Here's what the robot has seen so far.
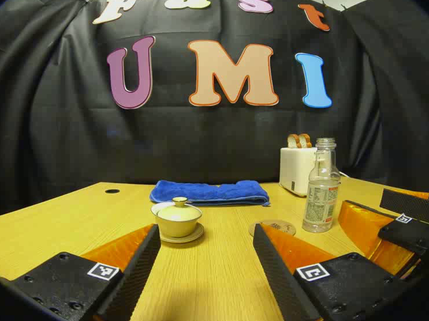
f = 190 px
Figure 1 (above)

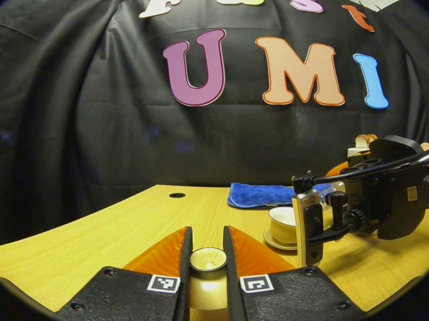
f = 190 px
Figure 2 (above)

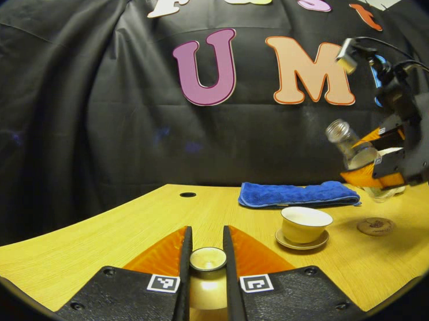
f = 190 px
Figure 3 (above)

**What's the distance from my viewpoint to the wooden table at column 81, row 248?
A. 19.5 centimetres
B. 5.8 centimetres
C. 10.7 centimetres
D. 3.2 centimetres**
A. 19.5 centimetres

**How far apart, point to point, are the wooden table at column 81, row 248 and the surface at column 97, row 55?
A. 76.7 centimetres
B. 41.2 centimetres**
A. 76.7 centimetres

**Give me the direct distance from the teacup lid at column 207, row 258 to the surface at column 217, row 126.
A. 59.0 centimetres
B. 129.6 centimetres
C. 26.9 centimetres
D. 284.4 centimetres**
A. 59.0 centimetres

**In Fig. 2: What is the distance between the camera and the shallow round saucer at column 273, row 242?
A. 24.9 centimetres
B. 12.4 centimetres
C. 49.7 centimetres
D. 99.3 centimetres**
A. 24.9 centimetres

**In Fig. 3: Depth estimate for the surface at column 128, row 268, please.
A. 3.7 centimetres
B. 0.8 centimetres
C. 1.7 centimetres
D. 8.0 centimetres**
D. 8.0 centimetres

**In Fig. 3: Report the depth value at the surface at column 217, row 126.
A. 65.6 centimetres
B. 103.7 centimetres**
A. 65.6 centimetres

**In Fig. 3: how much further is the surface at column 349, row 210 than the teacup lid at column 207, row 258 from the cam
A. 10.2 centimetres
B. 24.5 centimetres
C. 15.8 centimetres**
B. 24.5 centimetres

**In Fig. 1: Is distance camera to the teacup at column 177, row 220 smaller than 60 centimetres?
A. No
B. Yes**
B. Yes

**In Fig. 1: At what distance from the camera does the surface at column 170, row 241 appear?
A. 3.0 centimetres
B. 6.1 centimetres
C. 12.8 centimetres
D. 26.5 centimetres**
D. 26.5 centimetres

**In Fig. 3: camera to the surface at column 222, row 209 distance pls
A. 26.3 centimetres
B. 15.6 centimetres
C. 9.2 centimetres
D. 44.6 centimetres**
D. 44.6 centimetres

